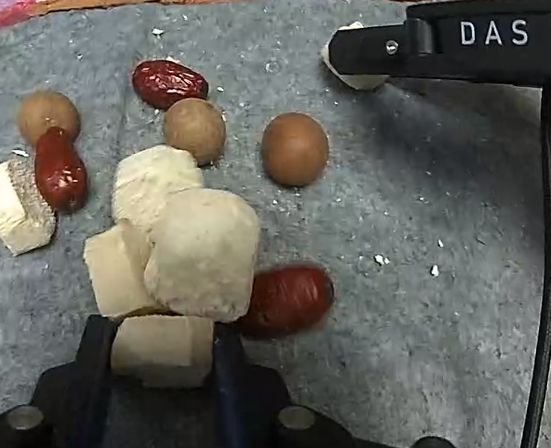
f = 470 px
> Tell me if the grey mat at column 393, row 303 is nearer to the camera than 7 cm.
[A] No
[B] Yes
[A] No
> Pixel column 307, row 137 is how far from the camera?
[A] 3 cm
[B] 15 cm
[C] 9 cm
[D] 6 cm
[B] 15 cm
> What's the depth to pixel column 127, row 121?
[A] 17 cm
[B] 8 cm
[A] 17 cm
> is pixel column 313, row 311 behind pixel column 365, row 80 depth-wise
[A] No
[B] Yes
[A] No
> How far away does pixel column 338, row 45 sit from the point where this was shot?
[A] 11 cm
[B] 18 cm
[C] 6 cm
[B] 18 cm
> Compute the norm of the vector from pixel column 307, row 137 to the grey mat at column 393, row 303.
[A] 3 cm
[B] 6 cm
[B] 6 cm
